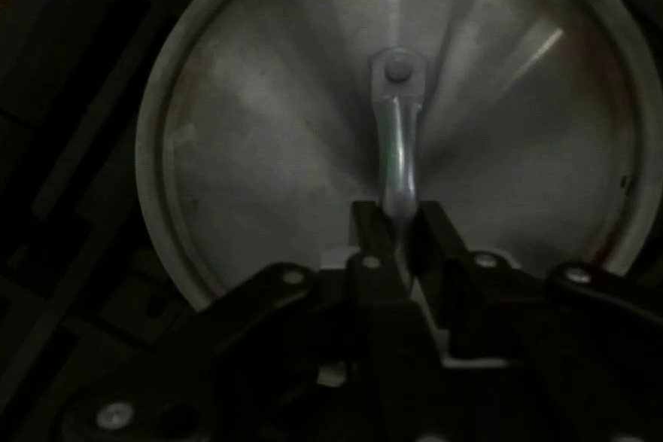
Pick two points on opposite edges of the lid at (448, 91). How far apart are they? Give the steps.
Physical span: about 17.1 cm
Opposite edges: (139, 117), (656, 75)
Span in the image = sqrt((656 - 139)^2 + (117 - 75)^2) = 519 px
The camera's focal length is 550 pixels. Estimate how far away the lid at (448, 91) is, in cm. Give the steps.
Depth = focal length * physical span / span in the image = 550 * 17.1 / 519 = 18.1 cm
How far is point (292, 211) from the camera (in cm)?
18.9
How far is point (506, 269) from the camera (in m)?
0.12
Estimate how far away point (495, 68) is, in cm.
17.9
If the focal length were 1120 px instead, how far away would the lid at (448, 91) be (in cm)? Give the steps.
Depth = focal length * physical span / span in the image = 1120 * 17.1 / 519 = 36.9 cm
